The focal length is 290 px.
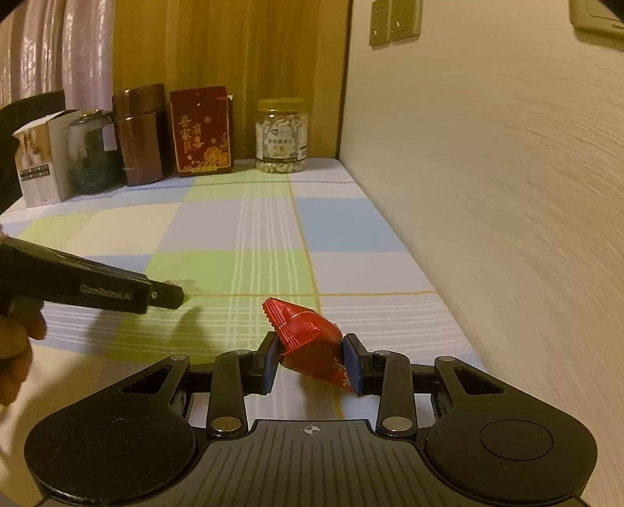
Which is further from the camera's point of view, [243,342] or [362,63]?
[362,63]

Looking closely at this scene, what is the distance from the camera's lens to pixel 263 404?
0.17 m

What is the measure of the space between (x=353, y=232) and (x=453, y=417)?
306 mm

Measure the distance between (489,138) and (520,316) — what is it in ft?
0.44

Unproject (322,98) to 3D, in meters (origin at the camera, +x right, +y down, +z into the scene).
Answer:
(0.024, -0.359, 0.538)

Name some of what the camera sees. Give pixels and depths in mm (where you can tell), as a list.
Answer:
- white carton (41,164)
- red snack packet (308,343): 125 mm
- wall (488,195): 191 mm
- sweet (181,285)
- dark glass jar (92,152)

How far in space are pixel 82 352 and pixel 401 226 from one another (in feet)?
1.21

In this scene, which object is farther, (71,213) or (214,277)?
(71,213)

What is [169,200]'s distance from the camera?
0.42 m

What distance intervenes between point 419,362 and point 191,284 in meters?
0.21

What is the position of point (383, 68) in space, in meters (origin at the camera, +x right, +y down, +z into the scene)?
(0.106, -0.295, 0.344)

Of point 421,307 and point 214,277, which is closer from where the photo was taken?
point 421,307

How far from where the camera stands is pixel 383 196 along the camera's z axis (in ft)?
1.31

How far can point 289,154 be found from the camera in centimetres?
49.9

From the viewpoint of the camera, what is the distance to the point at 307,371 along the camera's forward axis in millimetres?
133

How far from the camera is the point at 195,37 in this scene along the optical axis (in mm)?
411

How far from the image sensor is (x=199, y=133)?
45.8 cm

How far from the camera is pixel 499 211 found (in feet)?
0.59
